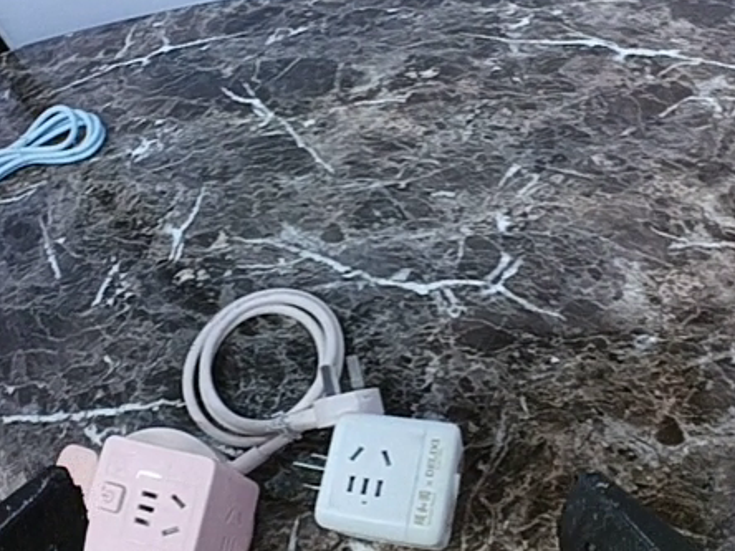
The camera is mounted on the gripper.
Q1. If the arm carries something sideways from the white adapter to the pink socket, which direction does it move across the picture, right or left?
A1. left

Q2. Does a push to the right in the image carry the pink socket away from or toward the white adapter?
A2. toward

